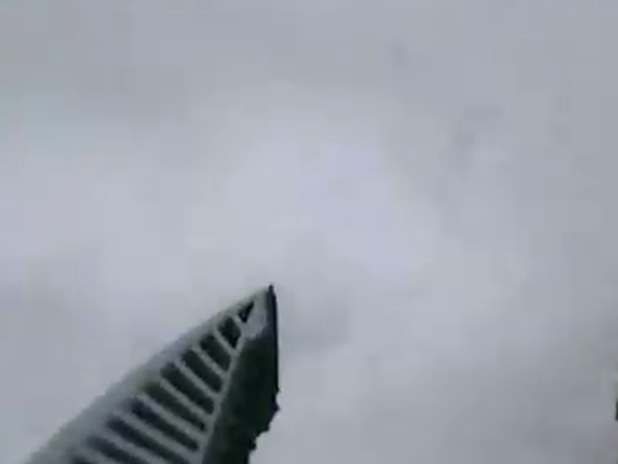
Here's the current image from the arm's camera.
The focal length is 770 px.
depth to pixel <472, 289>: 7 inches
pixel <122, 43> camera distance: 6 inches
3D distance between pixel <472, 289> and pixel <47, 260>: 4 inches
